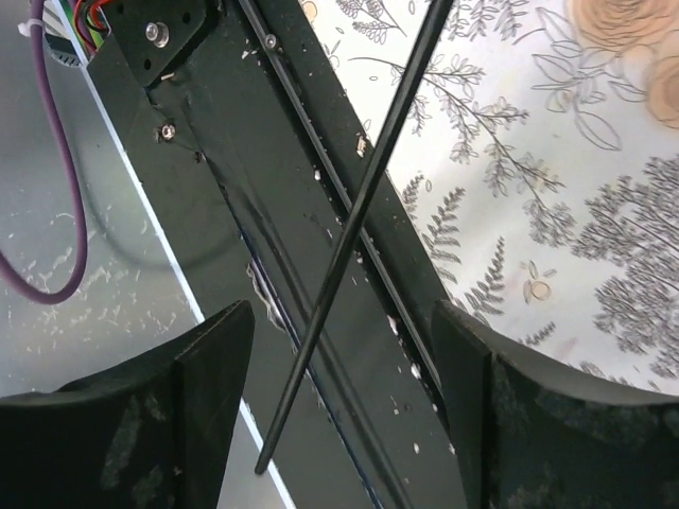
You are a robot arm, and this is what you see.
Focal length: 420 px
depth check: the point at (x=100, y=231) vs the point at (x=413, y=331), which is farther
The point at (x=100, y=231).

How far does the point at (x=523, y=59) lie from the point of view of this shot? No need to be exact.
168 mm.

What's the range from the camera to the point at (x=526, y=240)? No need to be exact.
179 mm.

What's the z-distance of the point at (x=431, y=215) from the camera? No need to be exact.
196 mm.

Estimate the real-world distance between the point at (x=523, y=59) and the point at (x=100, y=231). No need to be exact.
297 mm.

What is the Euclidean distance between the point at (x=159, y=362) and the point at (x=526, y=240)? No need to be exact.
152 mm.

Length of the straight line joining the point at (x=383, y=47) and the point at (x=431, y=215)? No need to be exact.
82 mm.

